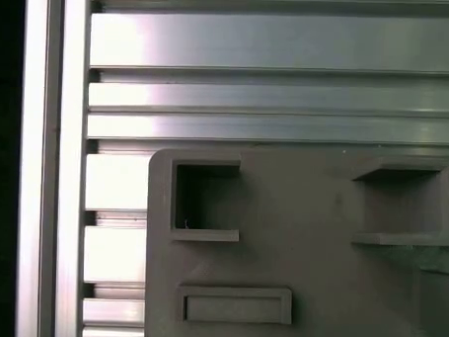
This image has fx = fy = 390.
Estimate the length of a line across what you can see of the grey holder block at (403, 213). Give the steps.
True size ≈ 3.8 cm
Endpoints: (403, 157), (403, 244)
Apparent size = 244 - 157 = 87 px
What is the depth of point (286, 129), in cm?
21.4
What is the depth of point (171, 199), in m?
0.167
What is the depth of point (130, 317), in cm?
21.4
